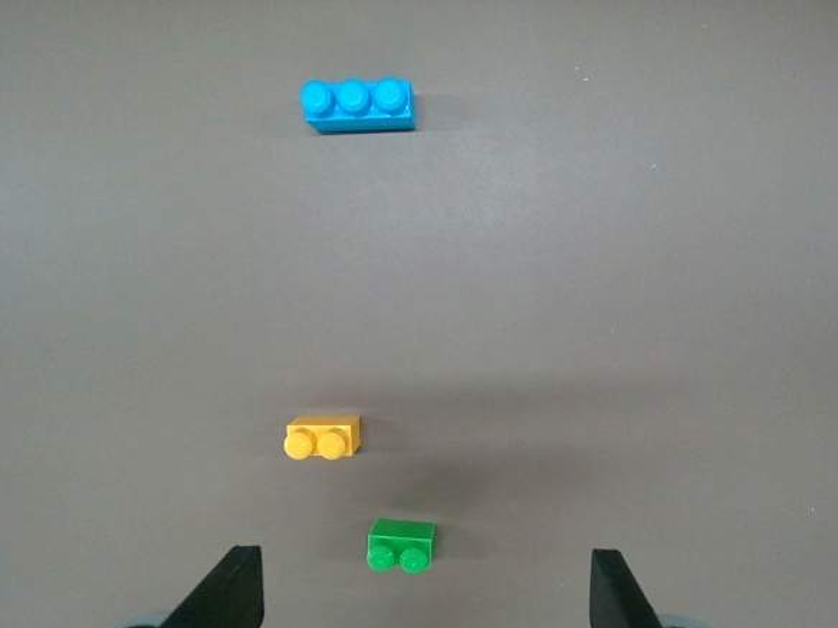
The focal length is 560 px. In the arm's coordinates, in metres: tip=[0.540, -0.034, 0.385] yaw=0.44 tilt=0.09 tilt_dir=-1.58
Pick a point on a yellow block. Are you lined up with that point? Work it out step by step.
Yellow block: at (324, 436)
Where the gripper would land: (470, 346)
Error right in the image: about -0.135 m
Error up in the image: about -0.075 m
Image right, in the arm's axes = (cos(yaw), sin(yaw)) = (cos(0.44), sin(0.44)) = (0.905, 0.426)
Image up, in the arm's axes = (-sin(yaw), cos(yaw)) = (-0.426, 0.905)
Move = error right * image right + error up * image up = -0.135 * (0.905, 0.426) + (-0.075) * (-0.426, 0.905) = (-0.090, -0.125) m
Goal = tip + move = (0.540, -0.034) + (-0.090, -0.125) = (0.450, -0.159) m
Length of the move = sqrt((-0.090)^2 + (-0.125)^2) = 0.154 m
Lined up (within 0.02 m)? 0.154 >= 0.02, so no
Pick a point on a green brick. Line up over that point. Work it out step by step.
Green brick: at (401, 543)
Where the gripper would land: (470, 346)
Error right in the image: about -0.068 m
Error up in the image: about -0.186 m
Image right, in the arm's axes = (cos(yaw), sin(yaw)) = (cos(0.44), sin(0.44)) = (0.905, 0.426)
Image up, in the arm's axes = (-sin(yaw), cos(yaw)) = (-0.426, 0.905)
Move = error right * image right + error up * image up = -0.068 * (0.905, 0.426) + (-0.186) * (-0.426, 0.905) = (0.018, -0.197) m
Goal = tip + move = (0.540, -0.034) + (0.018, -0.197) = (0.558, -0.231) m
Length of the move = sqrt(0.018^2 + (-0.197)^2) = 0.198 m
Lined up before moving (within 0.02 m)? 0.198 >= 0.02, so no
